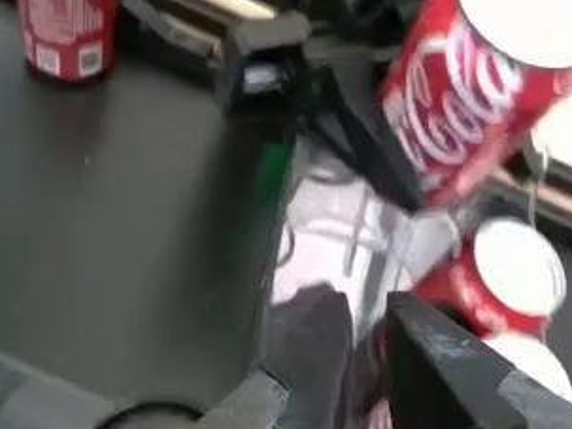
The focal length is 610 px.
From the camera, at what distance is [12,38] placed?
1.539ft

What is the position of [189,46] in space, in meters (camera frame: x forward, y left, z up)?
(0.489, 0.076, 0.134)

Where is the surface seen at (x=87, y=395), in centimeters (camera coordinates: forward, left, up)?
(27.3, 8.8, -8.0)

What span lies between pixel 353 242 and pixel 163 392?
156 mm

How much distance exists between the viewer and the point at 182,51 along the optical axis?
48.9 cm

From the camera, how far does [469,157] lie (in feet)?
0.799

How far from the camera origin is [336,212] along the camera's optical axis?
290mm

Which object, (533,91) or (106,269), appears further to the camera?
(106,269)

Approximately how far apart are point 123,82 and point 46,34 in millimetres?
71

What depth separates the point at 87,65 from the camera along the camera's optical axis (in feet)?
1.470

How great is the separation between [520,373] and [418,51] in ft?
0.585

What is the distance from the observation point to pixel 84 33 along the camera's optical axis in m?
0.422

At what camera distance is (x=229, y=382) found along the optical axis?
37.6 centimetres

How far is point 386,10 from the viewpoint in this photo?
0.275 m

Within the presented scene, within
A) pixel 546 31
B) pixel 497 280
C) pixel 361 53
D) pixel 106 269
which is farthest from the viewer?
pixel 106 269

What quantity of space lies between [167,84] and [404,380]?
43.3 centimetres

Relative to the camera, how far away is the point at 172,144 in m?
0.457

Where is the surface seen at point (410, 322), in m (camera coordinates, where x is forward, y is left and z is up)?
(0.090, -0.018, -0.016)

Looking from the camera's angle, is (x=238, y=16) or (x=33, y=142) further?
(x=238, y=16)

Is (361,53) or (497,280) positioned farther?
(497,280)

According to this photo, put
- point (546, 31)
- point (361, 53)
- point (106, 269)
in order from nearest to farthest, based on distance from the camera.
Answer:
point (546, 31) < point (361, 53) < point (106, 269)

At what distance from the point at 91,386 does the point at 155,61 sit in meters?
0.264

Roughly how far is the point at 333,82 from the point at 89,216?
0.711ft
